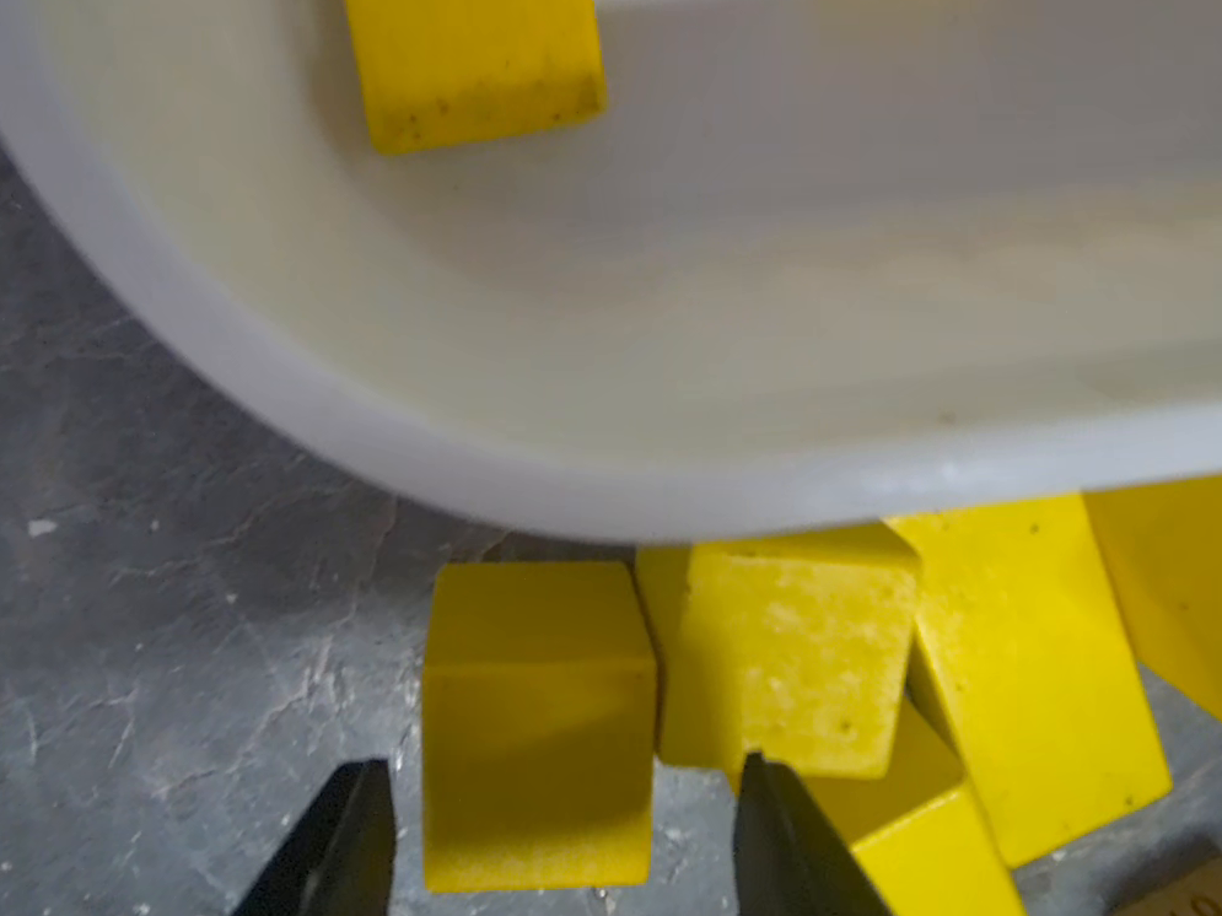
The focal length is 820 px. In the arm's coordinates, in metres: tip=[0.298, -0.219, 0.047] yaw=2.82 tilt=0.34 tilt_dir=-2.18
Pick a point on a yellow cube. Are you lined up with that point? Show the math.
Yellow cube: pixel (536, 728)
Spot straight below the gripper: (550, 774)
Error right in the picture ≈ -0.002 m
Error up in the picture ≈ 0.006 m
Picture right, in the arm's axes = (cos(yaw), sin(yaw)) = (cos(2.82), sin(2.82)) = (-0.949, 0.316)
Picture up, in the arm's axes = (-sin(yaw), cos(yaw)) = (-0.316, -0.949)
Move = error right * picture right + error up * picture up = -0.002 * (-0.949, 0.316) + 0.006 * (-0.316, -0.949) = (0.000, -0.006) m
Goal = tip + move = (0.298, -0.219) + (0.000, -0.006) = (0.298, -0.225) m
Distance to move = sqrt(0.000^2 + (-0.006)^2) = 0.006 m
Lined up (within 0.02 m)? 0.006 < 0.02, so yes
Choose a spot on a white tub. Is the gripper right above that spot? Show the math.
White tub: pixel (259, 360)
Spot straight below the gripper: (550, 774)
Error right in the picture ≈ -0.023 m
Error up in the picture ≈ 0.054 m
Picture right, in the arm's axes = (cos(yaw), sin(yaw)) = (cos(2.82), sin(2.82)) = (-0.949, 0.316)
Picture up, in the arm's axes = (-sin(yaw), cos(yaw)) = (-0.316, -0.949)
Move = error right * picture right + error up * picture up = -0.023 * (-0.949, 0.316) + 0.054 * (-0.316, -0.949) = (0.005, -0.059) m
Goal = tip + move = (0.298, -0.219) + (0.005, -0.059) = (0.303, -0.278) m
Distance to move = sqrt(0.005^2 + (-0.059)^2) = 0.059 m
Lined up (within 0.02 m)? 0.059 >= 0.02, so no
